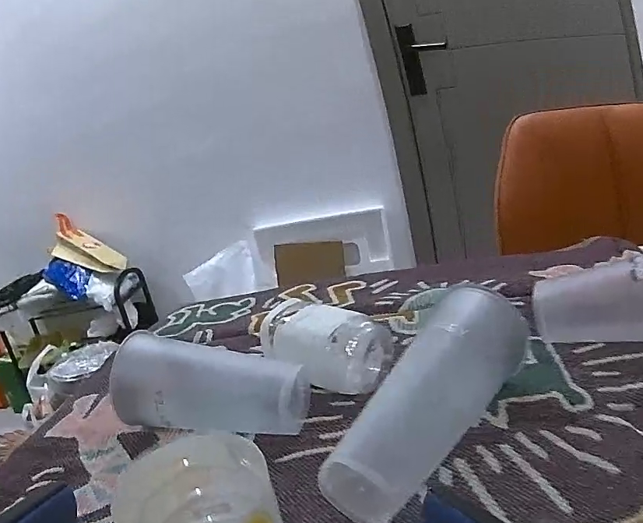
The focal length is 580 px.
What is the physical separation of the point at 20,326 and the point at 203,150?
105.0 cm

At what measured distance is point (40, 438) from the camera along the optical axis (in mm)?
496

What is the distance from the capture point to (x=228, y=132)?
191.5 cm

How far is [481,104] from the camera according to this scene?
5.753ft

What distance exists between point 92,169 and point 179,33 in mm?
602

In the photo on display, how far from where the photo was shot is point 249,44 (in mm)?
1807

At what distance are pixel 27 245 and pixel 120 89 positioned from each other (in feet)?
2.531

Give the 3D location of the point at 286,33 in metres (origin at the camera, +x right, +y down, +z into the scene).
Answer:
(-0.092, -0.740, 1.777)

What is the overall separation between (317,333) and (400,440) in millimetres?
154

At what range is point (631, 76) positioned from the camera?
1633 millimetres

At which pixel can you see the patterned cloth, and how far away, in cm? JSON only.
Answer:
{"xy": [616, 453], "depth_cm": 32.9}

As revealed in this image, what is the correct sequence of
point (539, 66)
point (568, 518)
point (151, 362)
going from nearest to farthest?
point (568, 518) < point (151, 362) < point (539, 66)

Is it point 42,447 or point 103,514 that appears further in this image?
point 42,447

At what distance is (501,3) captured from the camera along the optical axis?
164.0 cm

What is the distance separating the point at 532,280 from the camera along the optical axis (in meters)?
0.603

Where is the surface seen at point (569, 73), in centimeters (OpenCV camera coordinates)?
(79.4, -61.5, 167.1)

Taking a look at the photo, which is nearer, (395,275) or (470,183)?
(395,275)

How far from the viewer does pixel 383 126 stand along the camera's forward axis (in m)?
1.835
